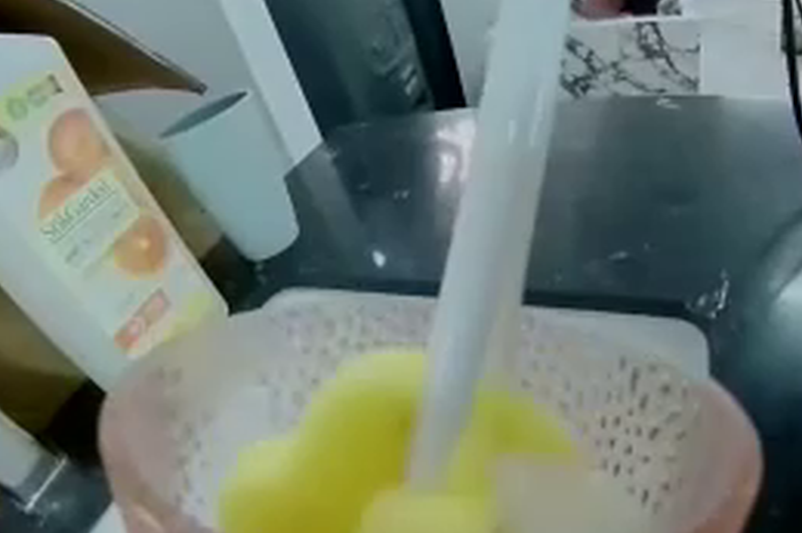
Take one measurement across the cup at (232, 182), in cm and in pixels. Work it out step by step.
Physical size ≈ 7.3 cm
Edges: (200, 205), (279, 151)
Size in pixels = √((279 − 200)² + (205 − 151)²) = 96 px
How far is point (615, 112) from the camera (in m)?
0.375
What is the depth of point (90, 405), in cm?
31.1
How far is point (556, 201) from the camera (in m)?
0.311
